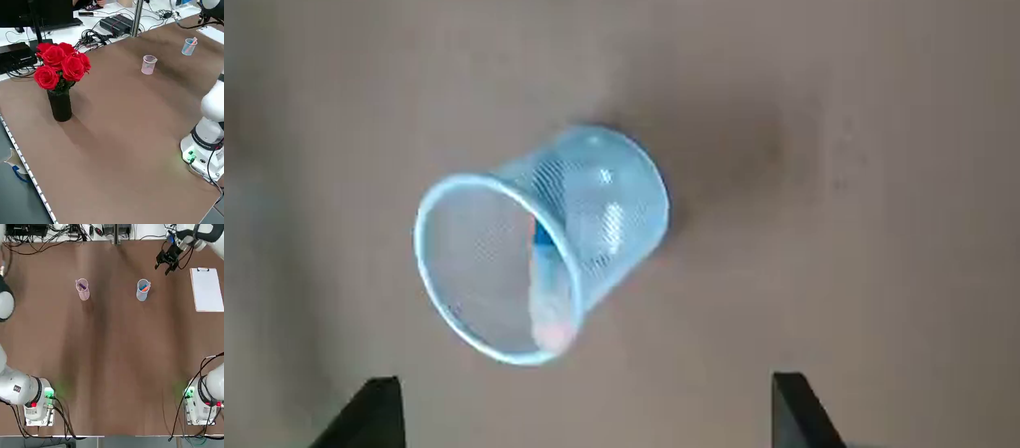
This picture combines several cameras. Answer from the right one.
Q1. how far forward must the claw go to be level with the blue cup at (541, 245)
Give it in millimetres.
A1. Roughly 109 millimetres.

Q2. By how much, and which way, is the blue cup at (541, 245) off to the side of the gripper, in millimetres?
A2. Left 28 millimetres.

